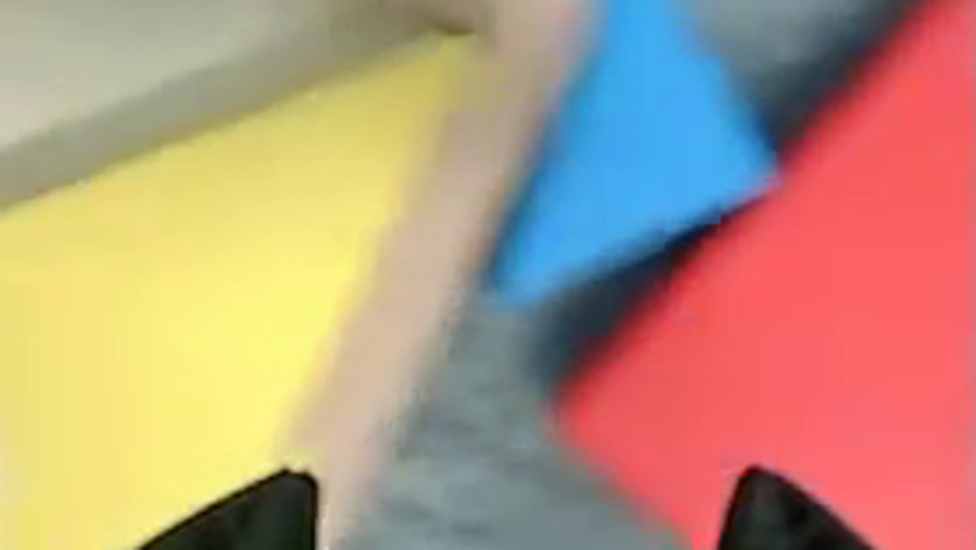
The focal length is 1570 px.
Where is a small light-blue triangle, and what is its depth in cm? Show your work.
Location: (652, 152)
Opposite edges: (564, 101), (769, 170)
Size in pixels = sqrt((769 - 564)^2 + (170 - 101)^2) = 216 px
Actual size: about 2.4 cm
Depth = focal length * actual size / size in pixels = 1570 * 2.4 / 216 = 17.4 cm
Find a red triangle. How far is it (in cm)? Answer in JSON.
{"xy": [816, 348], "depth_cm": 17.2}
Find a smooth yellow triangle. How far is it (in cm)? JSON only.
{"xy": [110, 348], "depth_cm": 17.2}
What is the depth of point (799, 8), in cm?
17.8
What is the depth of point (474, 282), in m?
0.181
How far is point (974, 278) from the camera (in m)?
0.172
